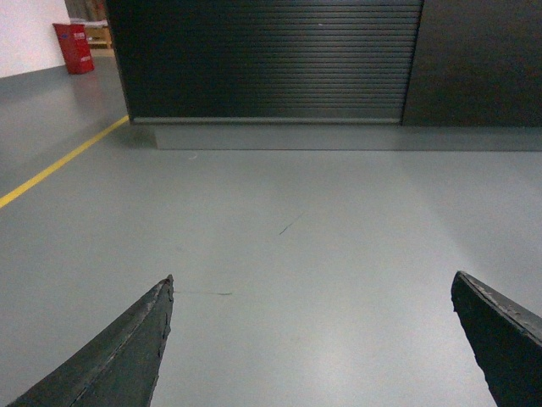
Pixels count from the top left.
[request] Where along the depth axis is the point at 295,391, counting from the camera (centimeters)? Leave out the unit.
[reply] 66.3
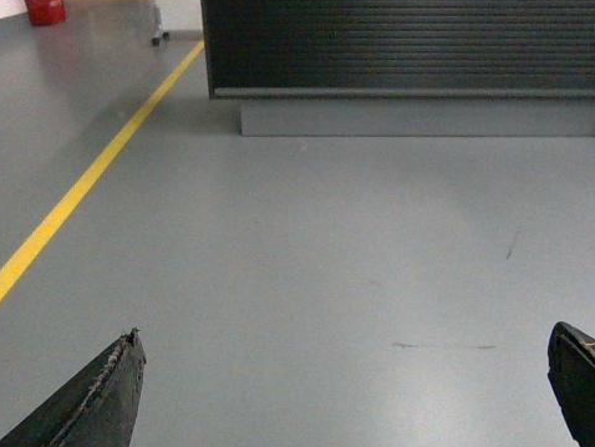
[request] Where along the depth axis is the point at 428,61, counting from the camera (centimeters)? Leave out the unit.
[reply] 158.8
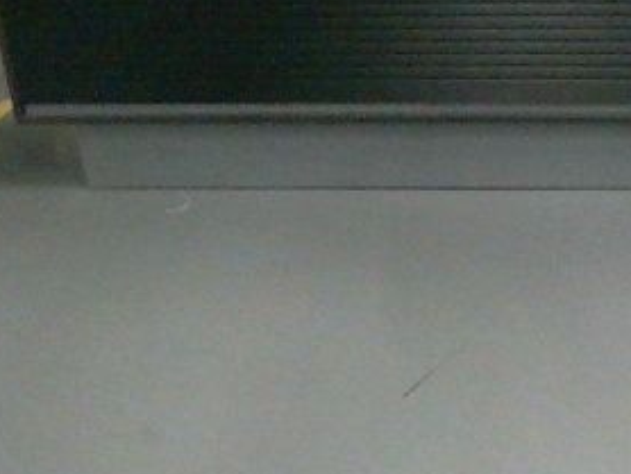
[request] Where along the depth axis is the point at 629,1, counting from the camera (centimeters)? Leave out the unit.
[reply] 160.4
